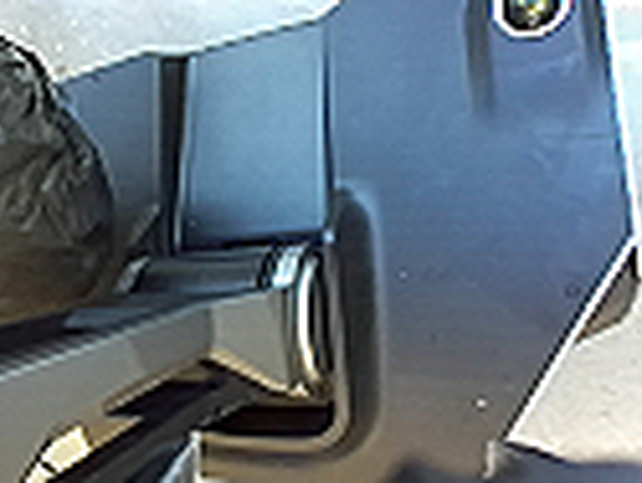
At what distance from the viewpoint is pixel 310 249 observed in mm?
362

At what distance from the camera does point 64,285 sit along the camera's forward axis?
332 millimetres

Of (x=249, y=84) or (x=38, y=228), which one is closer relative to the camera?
(x=38, y=228)

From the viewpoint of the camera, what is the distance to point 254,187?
478mm

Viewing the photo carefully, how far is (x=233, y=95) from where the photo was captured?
20.23 inches

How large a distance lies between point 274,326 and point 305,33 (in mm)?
328

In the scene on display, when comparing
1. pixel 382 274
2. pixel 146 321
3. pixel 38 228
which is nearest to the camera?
pixel 146 321

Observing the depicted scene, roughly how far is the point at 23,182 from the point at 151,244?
202mm

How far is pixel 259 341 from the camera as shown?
0.30m

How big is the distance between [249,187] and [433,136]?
0.618ft

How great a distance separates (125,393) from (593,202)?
0.34 meters

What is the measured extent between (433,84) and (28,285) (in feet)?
1.18

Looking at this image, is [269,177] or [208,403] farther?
[269,177]

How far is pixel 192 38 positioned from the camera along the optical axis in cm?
77.0

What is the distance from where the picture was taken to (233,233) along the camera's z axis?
0.47m

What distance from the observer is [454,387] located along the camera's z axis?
0.39 m

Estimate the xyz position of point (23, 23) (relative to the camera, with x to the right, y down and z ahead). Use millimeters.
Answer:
(-597, -440, 879)

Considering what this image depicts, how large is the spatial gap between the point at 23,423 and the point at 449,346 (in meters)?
0.32

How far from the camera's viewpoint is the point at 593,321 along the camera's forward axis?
0.37m

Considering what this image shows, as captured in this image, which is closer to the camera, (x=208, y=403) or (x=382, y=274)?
(x=208, y=403)

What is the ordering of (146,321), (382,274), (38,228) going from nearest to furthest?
(146,321) < (38,228) < (382,274)

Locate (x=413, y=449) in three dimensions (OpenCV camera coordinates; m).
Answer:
(0.074, 0.169, 0.383)

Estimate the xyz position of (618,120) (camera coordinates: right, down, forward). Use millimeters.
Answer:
(218, -89, 360)
